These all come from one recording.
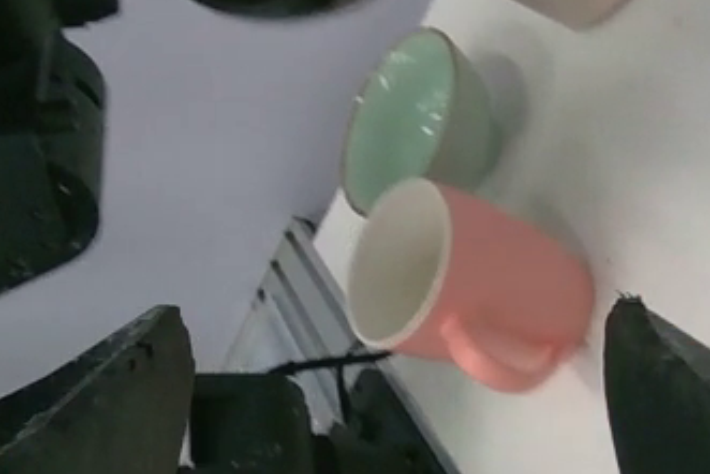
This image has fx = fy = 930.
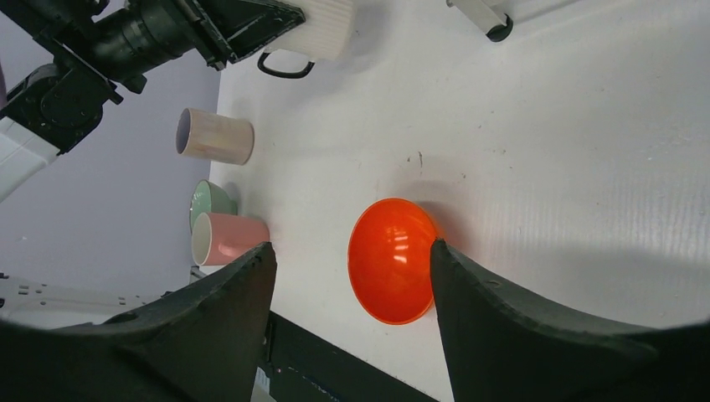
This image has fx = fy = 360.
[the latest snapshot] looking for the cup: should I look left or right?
Left
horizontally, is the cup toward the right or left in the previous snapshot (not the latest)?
Right
